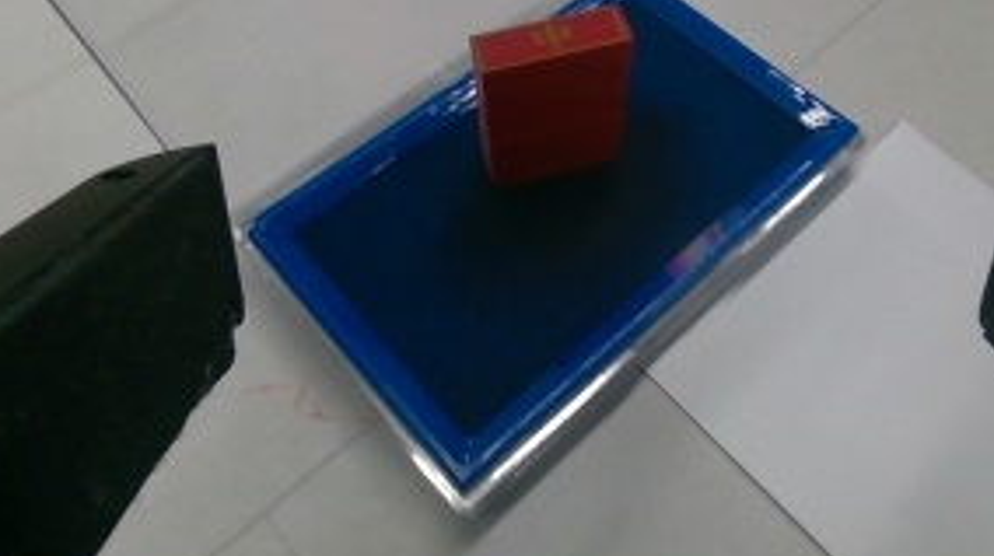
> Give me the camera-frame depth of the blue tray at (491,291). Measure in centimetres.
It's 17.3 cm away.
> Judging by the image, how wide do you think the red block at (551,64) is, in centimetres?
Close to 3.2 cm.
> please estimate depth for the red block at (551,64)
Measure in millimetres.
Estimated at 153 mm.
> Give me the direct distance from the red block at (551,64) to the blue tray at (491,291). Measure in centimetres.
Approximately 5.3 cm.
